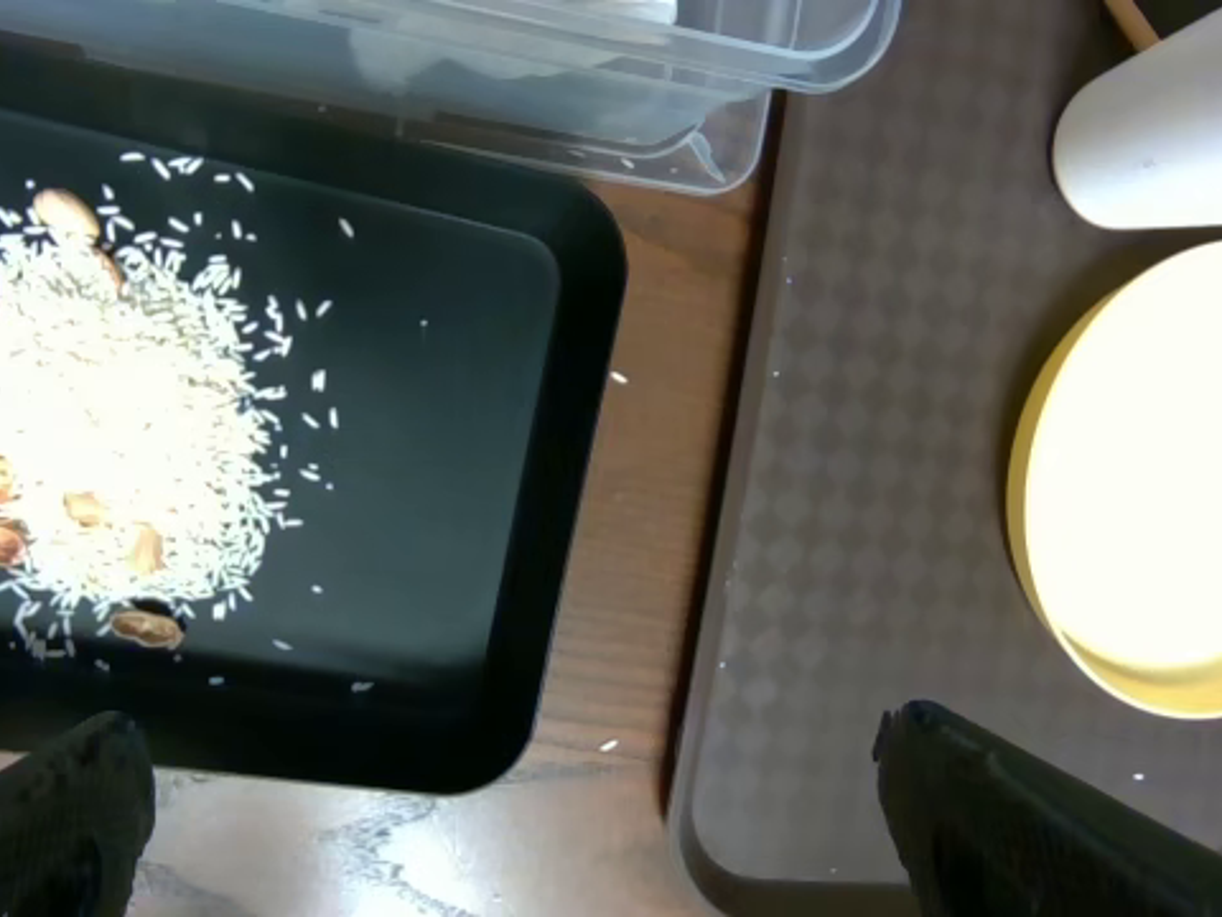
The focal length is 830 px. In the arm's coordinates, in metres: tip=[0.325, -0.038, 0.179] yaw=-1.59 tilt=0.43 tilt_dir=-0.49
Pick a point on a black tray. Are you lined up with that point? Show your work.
Black tray: at (459, 345)
Where the gripper would land: (391, 518)
Offset right in the picture ≈ 0.023 m
Offset up in the picture ≈ 0.057 m
Picture right, in the arm's axes = (cos(yaw), sin(yaw)) = (cos(-1.59), sin(-1.59)) = (-0.019, -1.000)
Picture up, in the arm's axes = (-sin(yaw), cos(yaw)) = (1.000, -0.019)
Move = offset right * picture right + offset up * picture up = 0.023 * (-0.019, -1.000) + 0.057 * (1.000, -0.019) = (0.057, -0.024) m
Goal = tip + move = (0.325, -0.038) + (0.057, -0.024) = (0.382, -0.062) m
Length of the move = sqrt(0.057^2 + (-0.024)^2) = 0.062 m
Lined up (within 0.02 m)? 0.062 >= 0.02, so no
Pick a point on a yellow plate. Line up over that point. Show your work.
Yellow plate: at (1159, 487)
Where the gripper would land: (391, 518)
Offset right in the picture ≈ 0.305 m
Offset up in the picture ≈ 0.008 m
Picture right, in the arm's axes = (cos(yaw), sin(yaw)) = (cos(-1.59), sin(-1.59)) = (-0.019, -1.000)
Picture up, in the arm's axes = (-sin(yaw), cos(yaw)) = (1.000, -0.019)
Move = offset right * picture right + offset up * picture up = 0.305 * (-0.019, -1.000) + 0.008 * (1.000, -0.019) = (0.002, -0.305) m
Goal = tip + move = (0.325, -0.038) + (0.002, -0.305) = (0.327, -0.343) m
Length of the move = sqrt(0.002^2 + (-0.305)^2) = 0.305 m
Lined up before moving (within 0.02 m)? 0.305 >= 0.02, so no
